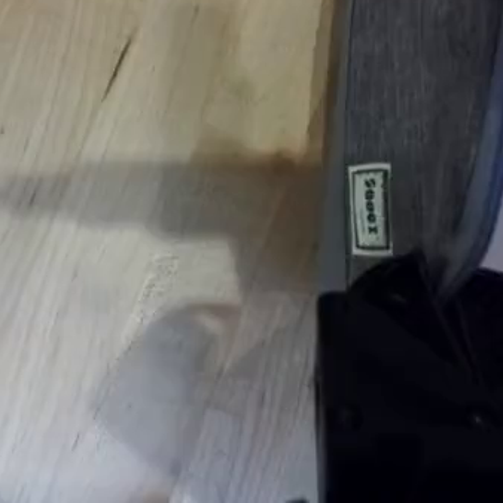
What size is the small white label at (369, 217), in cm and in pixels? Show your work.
Actual size: about 3.6 cm
Opposite edges: (368, 164), (370, 256)
Size in the image = sqrt((370 - 368)^2 + (256 - 164)^2) = 92 px
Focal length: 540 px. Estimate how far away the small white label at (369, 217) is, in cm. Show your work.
Distance from the camera = focal length * actual size / size in the image = 540 * 3.6 / 92 = 21.1 cm
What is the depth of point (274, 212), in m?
0.256
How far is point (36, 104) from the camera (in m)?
0.238
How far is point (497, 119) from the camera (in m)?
0.178
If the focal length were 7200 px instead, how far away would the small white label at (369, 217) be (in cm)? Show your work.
Distance from the camera = focal length * actual size / size in the image = 7200 * 3.6 / 92 = 281.7 cm
